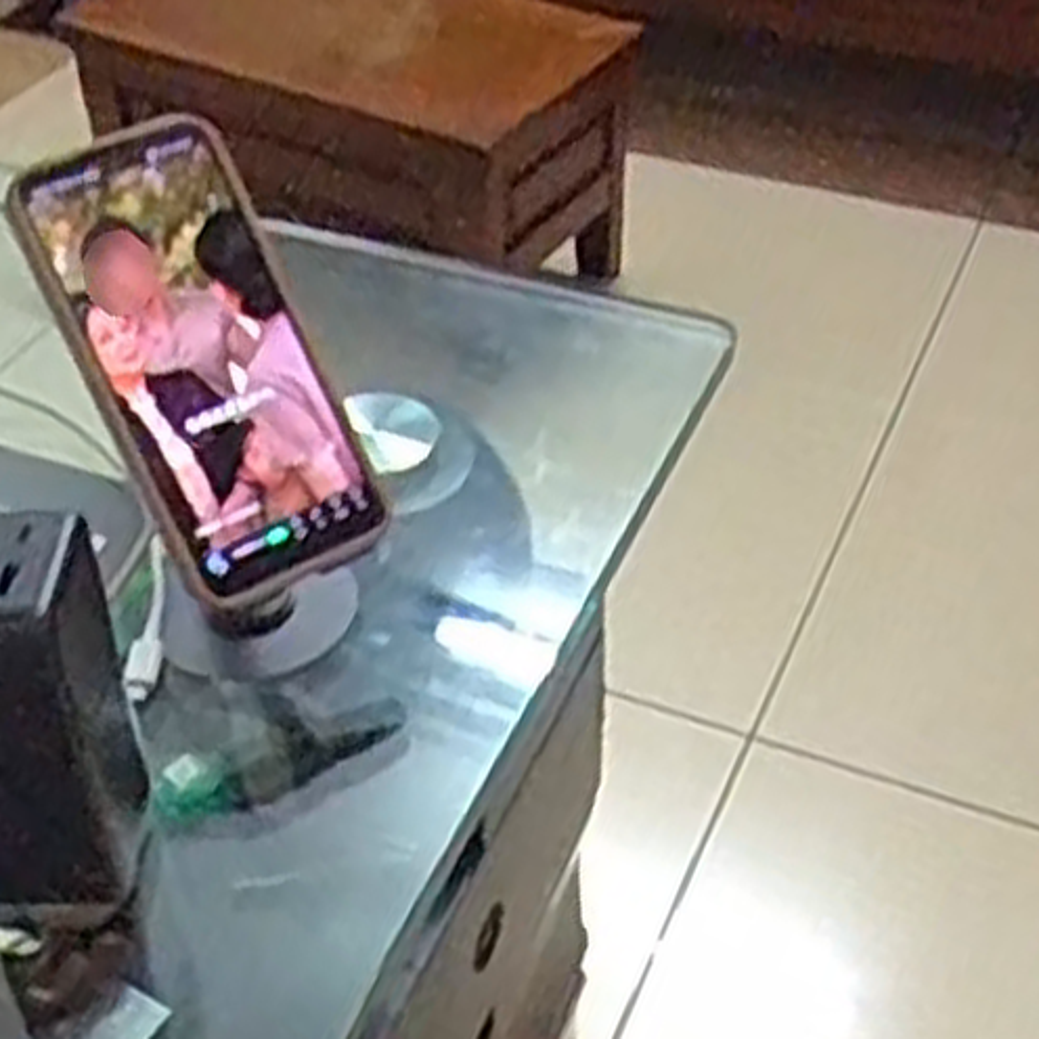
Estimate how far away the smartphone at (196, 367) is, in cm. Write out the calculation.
Edge pixels: (96, 139), (302, 582)
Real span across the line of sight ≈ 17.1 cm
Span in pixels = √((302 - 96)² + (582 - 139)²) = 489 px
Focal length ≈ 1620 px
Depth = focal length × real span / span in pixels = 1620 × 17.1 / 489 = 56.7 cm
